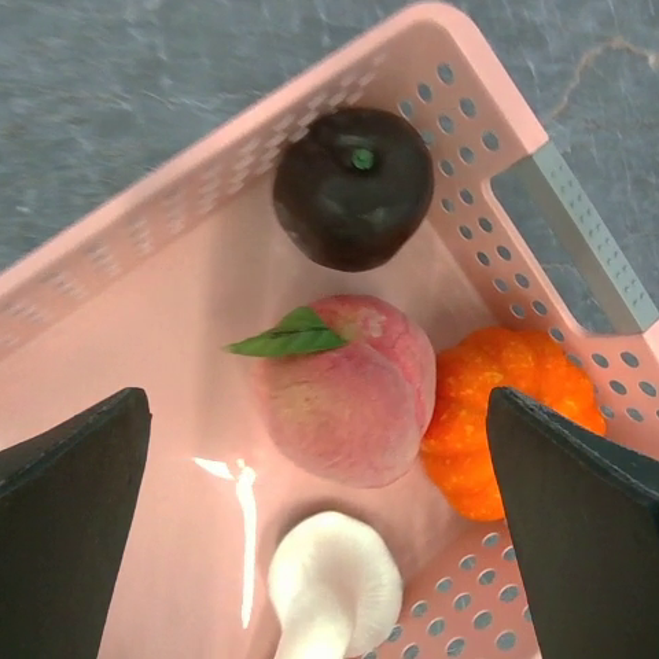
1. Should an alarm that triggers when the orange pumpkin is left of the gripper in the camera view stay silent?
Yes.
2. If the orange pumpkin tows the white mushroom behind it, which way is the pair heading in the image, right or left?
Right.
3. In top-left-origin pixel coordinates, is the y of the orange pumpkin minus the y of the white mushroom positive or negative?
Negative.
4. Tapping the pink basket at (175, 271) on its right edge sends it which way, toward the centre or away from the centre of the image?
Away from the centre.
